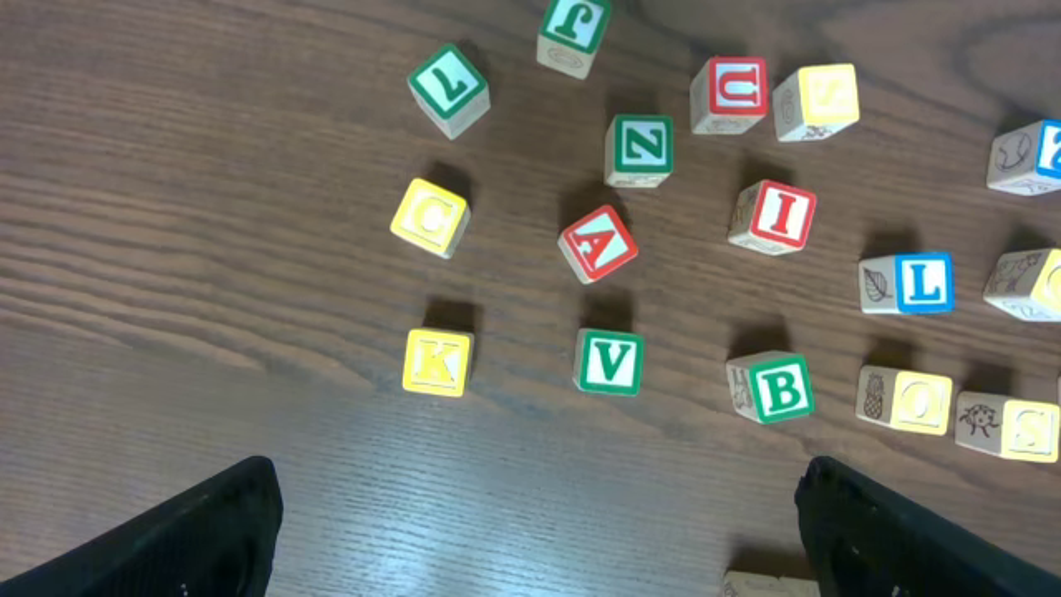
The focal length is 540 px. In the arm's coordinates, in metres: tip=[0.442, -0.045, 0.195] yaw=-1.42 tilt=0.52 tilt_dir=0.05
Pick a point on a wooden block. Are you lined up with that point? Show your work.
Wooden block: pixel (1025, 150)
Spot straight below the gripper: (511, 382)
Gap right in the picture ≈ 0.274 m
Gap up in the picture ≈ 0.126 m
Picture right, in the arm's axes = (cos(yaw), sin(yaw)) = (cos(-1.42), sin(-1.42)) = (0.150, -0.989)
Picture up, in the arm's axes = (-sin(yaw), cos(yaw)) = (0.989, 0.150)
Move = gap right × picture right + gap up × picture up = 0.274 × (0.150, -0.989) + 0.126 × (0.989, 0.150) = (0.166, -0.252) m
Goal = tip + move = (0.442, -0.045) + (0.166, -0.252) = (0.608, -0.297) m
Distance to move = √(0.166² + (-0.252)²) = 0.302 m
Lined up (within 0.02 m)? 0.302 ≥ 0.02, so no
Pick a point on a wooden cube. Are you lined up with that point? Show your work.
Wooden cube: pixel (1022, 291)
Spot straight below the gripper: (511, 382)
Gap right in the picture ≈ 0.270 m
Gap up in the picture ≈ 0.051 m
Picture right, in the arm's axes = (cos(yaw), sin(yaw)) = (cos(-1.42), sin(-1.42)) = (0.150, -0.989)
Picture up, in the arm's axes = (-sin(yaw), cos(yaw)) = (0.989, 0.150)
Move = gap right × picture right + gap up × picture up = 0.270 × (0.150, -0.989) + 0.051 × (0.989, 0.150) = (0.091, -0.259) m
Goal = tip + move = (0.442, -0.045) + (0.091, -0.259) = (0.533, -0.304) m
Distance to move = √(0.091² + (-0.259)²) = 0.275 m
Lined up (within 0.02 m)? 0.275 ≥ 0.02, so no
